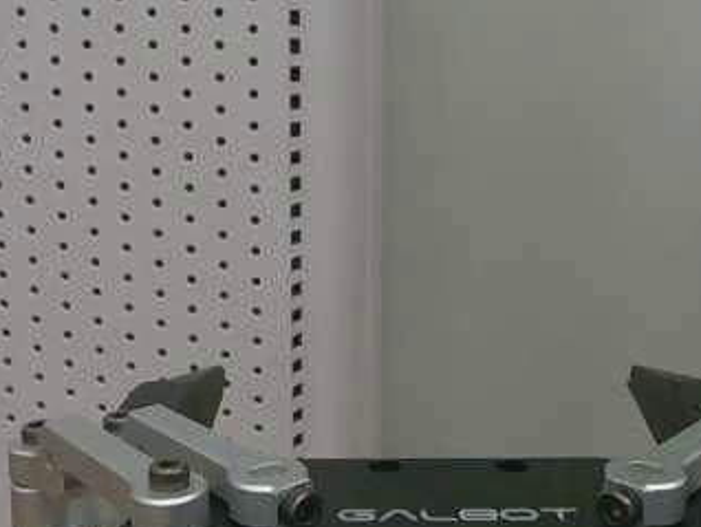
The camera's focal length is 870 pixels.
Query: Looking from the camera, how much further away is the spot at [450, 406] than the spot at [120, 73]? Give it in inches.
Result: 23.0 in
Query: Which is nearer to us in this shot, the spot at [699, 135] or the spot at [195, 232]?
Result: the spot at [195, 232]
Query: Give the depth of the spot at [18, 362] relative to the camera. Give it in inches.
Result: 19.1 in
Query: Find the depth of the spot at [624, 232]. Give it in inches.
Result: 37.3 in
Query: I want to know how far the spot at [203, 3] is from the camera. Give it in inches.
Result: 16.9 in
